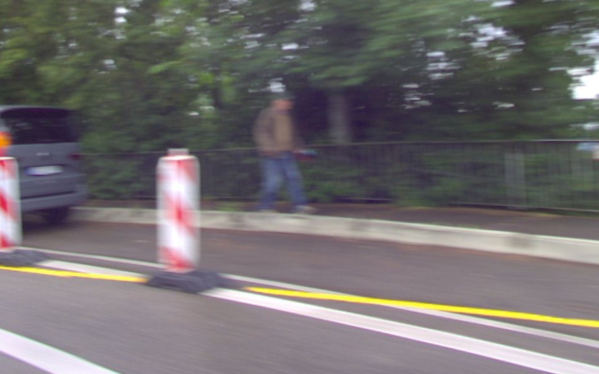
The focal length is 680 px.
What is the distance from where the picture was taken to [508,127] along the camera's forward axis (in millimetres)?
9933

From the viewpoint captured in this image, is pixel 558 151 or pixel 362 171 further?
pixel 362 171

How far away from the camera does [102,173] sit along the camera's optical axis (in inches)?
561

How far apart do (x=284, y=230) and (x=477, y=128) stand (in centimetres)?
343

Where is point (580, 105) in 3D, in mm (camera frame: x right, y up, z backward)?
(4148, 1190, -10311)

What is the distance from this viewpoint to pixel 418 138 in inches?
445

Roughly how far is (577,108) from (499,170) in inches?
63.8

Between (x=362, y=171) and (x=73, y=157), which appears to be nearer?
(x=73, y=157)

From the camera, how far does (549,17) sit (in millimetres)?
9055

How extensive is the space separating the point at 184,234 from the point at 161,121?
5.00m

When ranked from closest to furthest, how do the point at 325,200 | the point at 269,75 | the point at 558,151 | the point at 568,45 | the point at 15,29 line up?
the point at 568,45 < the point at 558,151 < the point at 269,75 < the point at 325,200 < the point at 15,29

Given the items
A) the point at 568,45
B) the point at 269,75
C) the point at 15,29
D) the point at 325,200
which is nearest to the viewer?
the point at 568,45

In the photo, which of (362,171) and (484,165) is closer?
(484,165)

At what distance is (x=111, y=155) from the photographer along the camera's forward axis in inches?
564

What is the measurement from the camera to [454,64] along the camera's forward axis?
1037 cm

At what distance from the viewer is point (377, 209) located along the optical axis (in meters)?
11.3

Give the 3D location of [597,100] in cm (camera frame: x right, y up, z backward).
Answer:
(415, 121, -975)

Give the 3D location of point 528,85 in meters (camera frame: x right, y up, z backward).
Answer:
(3.28, 1.44, -9.96)

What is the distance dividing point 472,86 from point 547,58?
1.06 m

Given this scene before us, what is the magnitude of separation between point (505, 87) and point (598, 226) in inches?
85.1

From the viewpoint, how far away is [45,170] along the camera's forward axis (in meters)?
9.83

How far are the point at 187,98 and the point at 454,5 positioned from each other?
30.6 feet

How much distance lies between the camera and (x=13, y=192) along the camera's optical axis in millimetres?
7555
